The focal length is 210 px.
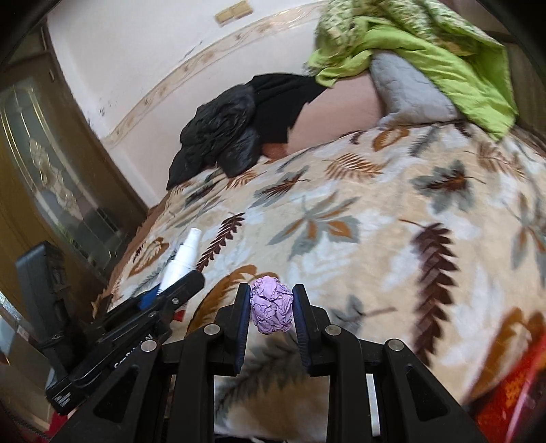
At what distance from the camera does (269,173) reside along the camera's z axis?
0.60 metres

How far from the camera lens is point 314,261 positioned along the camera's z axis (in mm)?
277

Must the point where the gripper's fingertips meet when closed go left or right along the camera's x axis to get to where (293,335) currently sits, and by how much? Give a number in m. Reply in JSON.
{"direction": "right", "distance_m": 0.025}

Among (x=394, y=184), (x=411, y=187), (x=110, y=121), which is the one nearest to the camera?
(x=411, y=187)

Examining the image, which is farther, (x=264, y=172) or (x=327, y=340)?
(x=264, y=172)

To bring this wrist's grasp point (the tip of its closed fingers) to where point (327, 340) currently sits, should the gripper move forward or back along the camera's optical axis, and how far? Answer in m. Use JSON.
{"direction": "back", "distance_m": 0.057}

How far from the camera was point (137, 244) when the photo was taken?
0.66 meters

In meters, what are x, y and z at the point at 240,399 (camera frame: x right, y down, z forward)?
(-0.032, 0.179, 0.175)

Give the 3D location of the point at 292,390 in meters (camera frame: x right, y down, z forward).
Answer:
(0.023, 0.152, 0.163)

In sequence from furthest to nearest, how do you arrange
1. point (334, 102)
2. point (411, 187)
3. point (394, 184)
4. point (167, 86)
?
point (167, 86) → point (334, 102) → point (394, 184) → point (411, 187)

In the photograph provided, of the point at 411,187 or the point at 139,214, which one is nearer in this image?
the point at 411,187

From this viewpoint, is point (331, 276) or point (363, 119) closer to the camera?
point (331, 276)

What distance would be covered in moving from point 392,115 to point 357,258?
0.49 meters

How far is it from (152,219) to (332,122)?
77.8 centimetres

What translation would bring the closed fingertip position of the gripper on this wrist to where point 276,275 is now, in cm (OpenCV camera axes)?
(0.9, 1.9, 16.0)

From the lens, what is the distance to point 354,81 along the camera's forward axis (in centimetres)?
53.7

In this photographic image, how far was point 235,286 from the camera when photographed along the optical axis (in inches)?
12.04

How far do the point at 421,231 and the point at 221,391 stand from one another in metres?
0.32

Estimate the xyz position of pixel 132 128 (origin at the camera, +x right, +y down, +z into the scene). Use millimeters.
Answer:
(-806, -632, 923)

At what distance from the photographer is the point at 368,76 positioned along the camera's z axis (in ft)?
1.68

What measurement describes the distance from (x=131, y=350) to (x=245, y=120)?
0.72 meters

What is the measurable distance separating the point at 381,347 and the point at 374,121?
0.74m

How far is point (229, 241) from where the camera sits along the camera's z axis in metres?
0.41

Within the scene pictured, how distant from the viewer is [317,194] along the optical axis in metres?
0.39

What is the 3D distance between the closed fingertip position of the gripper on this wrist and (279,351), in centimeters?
11.2

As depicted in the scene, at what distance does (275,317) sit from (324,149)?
0.56m

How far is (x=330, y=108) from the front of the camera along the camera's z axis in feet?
1.93
